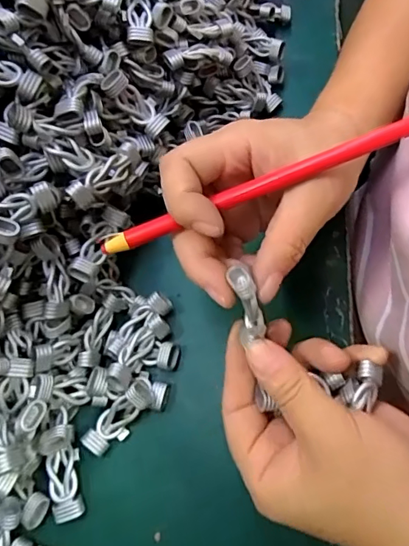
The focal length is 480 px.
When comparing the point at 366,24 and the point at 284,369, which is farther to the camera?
the point at 366,24

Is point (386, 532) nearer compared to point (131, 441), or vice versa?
point (386, 532)

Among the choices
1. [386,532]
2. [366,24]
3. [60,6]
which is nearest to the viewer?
[386,532]

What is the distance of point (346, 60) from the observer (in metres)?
0.28

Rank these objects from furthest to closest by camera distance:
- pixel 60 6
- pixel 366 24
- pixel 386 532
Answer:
pixel 366 24, pixel 60 6, pixel 386 532

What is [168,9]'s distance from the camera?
27.5 centimetres

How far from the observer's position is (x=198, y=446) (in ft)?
0.99

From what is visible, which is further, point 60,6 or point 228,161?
point 60,6

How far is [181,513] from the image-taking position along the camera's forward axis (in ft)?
0.96

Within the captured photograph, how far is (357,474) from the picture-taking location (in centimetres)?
21.0

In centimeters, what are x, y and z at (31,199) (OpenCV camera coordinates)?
(-8.5, -3.8, 24.9)

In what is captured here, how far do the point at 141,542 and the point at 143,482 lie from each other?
1.07 inches

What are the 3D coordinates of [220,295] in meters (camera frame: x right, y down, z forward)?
(0.008, 0.008, 0.223)

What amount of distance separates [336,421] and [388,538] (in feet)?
0.15

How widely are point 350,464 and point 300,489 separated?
0.03 metres

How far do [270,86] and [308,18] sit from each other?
0.259 feet

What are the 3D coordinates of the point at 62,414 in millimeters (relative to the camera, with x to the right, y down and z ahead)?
(-76, 74, 295)

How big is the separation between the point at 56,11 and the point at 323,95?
0.513 feet

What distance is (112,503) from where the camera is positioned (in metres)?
0.29

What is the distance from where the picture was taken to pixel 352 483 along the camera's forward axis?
8.30 inches

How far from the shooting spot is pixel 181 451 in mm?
300

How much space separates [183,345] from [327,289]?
0.318 ft

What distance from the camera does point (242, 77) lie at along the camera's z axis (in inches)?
12.85
